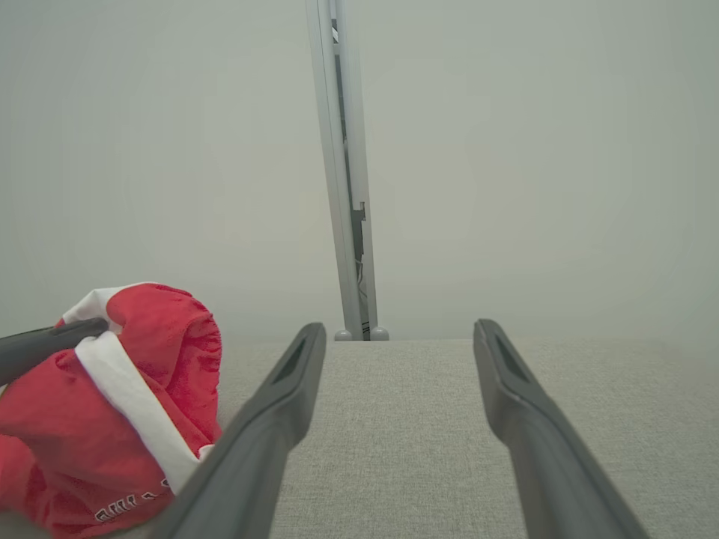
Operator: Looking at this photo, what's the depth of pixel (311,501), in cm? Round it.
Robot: Roughly 23 centimeters.
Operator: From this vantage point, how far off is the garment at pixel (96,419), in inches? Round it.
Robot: I'd say 8 inches.
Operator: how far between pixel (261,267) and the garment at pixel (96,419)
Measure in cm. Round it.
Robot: It comes to 56 centimeters.
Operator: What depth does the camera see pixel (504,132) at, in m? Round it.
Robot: The camera is 0.62 meters from pixel (504,132).
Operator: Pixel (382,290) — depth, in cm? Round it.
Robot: About 74 centimeters.
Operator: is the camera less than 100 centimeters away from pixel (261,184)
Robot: yes
